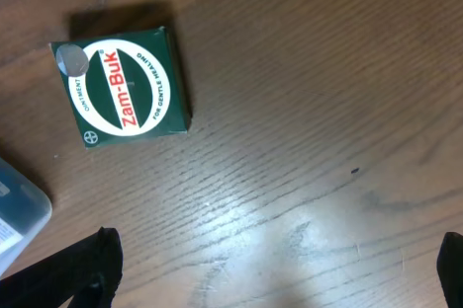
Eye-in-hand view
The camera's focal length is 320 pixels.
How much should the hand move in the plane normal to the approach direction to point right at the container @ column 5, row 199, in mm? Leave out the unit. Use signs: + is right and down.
[-175, 48]

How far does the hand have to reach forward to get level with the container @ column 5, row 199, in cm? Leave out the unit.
9.5

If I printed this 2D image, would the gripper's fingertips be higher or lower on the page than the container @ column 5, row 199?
lower

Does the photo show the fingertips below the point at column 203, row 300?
no

